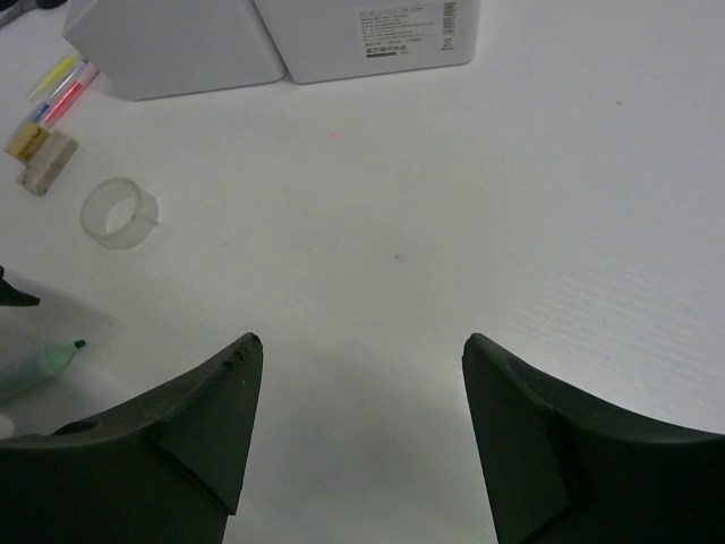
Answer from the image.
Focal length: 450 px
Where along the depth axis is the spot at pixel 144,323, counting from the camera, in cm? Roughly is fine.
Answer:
About 31 cm
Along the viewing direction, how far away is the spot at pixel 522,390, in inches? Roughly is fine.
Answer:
About 4 in
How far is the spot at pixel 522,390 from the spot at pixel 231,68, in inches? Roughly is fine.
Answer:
About 13 in
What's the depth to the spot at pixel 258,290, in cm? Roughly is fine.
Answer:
About 30 cm
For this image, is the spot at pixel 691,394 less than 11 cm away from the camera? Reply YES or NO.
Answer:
NO
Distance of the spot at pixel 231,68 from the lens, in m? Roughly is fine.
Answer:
About 0.33 m
